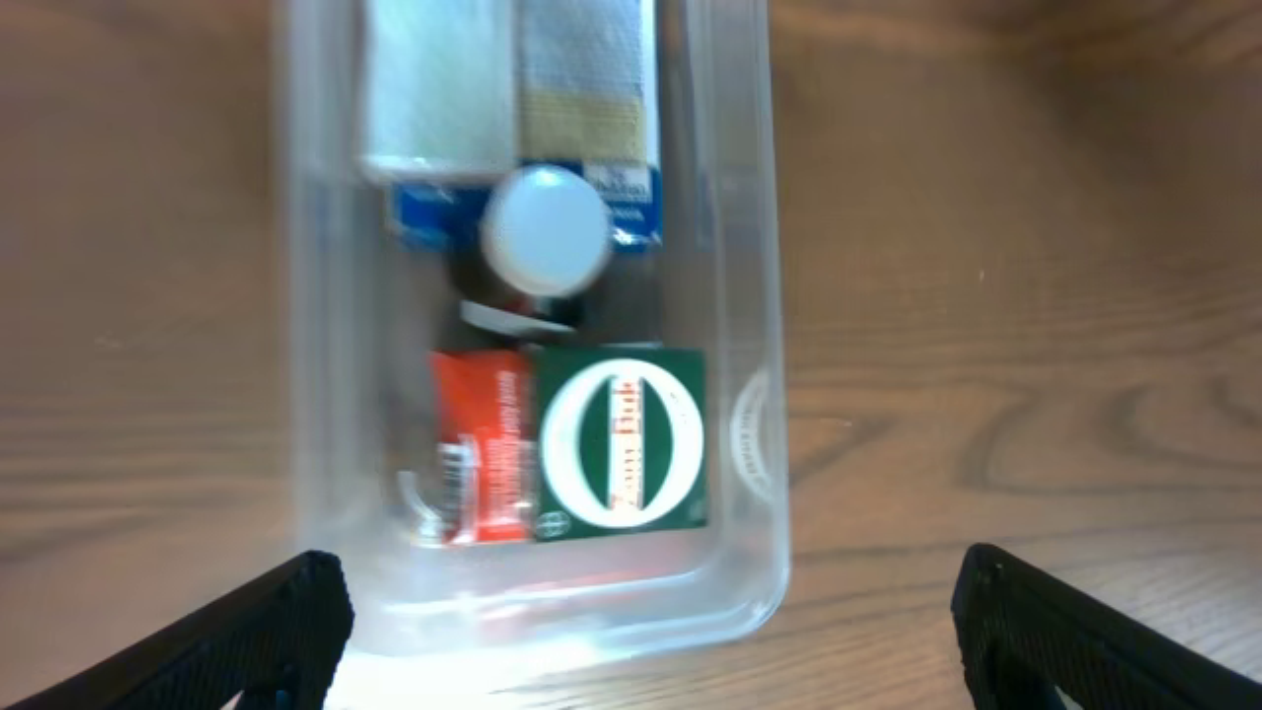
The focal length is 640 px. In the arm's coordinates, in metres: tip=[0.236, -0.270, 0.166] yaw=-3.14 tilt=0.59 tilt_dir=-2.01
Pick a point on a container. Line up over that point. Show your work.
Container: pixel (480, 618)
Going straight down, the gripper lands at: (528, 478)
Offset right in the image ≈ -0.013 m
Offset up in the image ≈ -0.062 m
Image right, in the arm's axes = (cos(yaw), sin(yaw)) = (cos(-3.14), sin(-3.14)) = (-1.000, -0.002)
Image up, in the arm's axes = (-sin(yaw), cos(yaw)) = (0.002, -1.000)
Move = offset right × image right + offset up × image up = -0.013 × (-1.000, -0.002) + (-0.062) × (0.002, -1.000) = (0.013, 0.062) m
Goal = tip + move = (0.236, -0.270) + (0.013, 0.062) = (0.249, -0.208) m
Length of the move = √(0.013² + 0.062²) = 0.063 m
Lined up to begin with (within 0.02 m)? 0.063 ≥ 0.02, so no
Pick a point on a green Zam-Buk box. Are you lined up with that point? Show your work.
Green Zam-Buk box: pixel (620, 397)
Going straight down, the gripper lands at: (528, 478)
Offset right in the image ≈ 0.031 m
Offset up in the image ≈ 0.028 m
Image right, in the arm's axes = (cos(yaw), sin(yaw)) = (cos(-3.14), sin(-3.14)) = (-1.000, -0.002)
Image up, in the arm's axes = (-sin(yaw), cos(yaw)) = (0.002, -1.000)
Move = offset right × image right + offset up × image up = 0.031 × (-1.000, -0.002) + 0.028 × (0.002, -1.000) = (-0.031, -0.028) m
Goal = tip + move = (0.236, -0.270) + (-0.031, -0.028) = (0.205, -0.298) m
Length of the move = √((-0.031)² + (-0.028)²) = 0.042 m
Lined up (within 0.02 m)? 0.042 ≥ 0.02, so no
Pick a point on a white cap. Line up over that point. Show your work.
White cap: pixel (545, 227)
Going straight down, the gripper lands at: (528, 478)
Offset right in the image ≈ -0.005 m, ignoring height (the point only appears right of the landing spot because of the viewpoint)
Offset up in the image ≈ 0.068 m
Image right, in the arm's axes = (cos(yaw), sin(yaw)) = (cos(-3.14), sin(-3.14)) = (-1.000, -0.002)
Image up, in the arm's axes = (-sin(yaw), cos(yaw)) = (0.002, -1.000)
Move = offset right × image right + offset up × image up = -0.005 × (-1.000, -0.002) + 0.068 × (0.002, -1.000) = (0.005, -0.068) m
Goal = tip + move = (0.236, -0.270) + (0.005, -0.068) = (0.241, -0.338) m
Length of the move = √(0.005² + (-0.068)²) = 0.068 m
Lined up to begin with (within 0.02 m)? 0.068 ≥ 0.02, so no
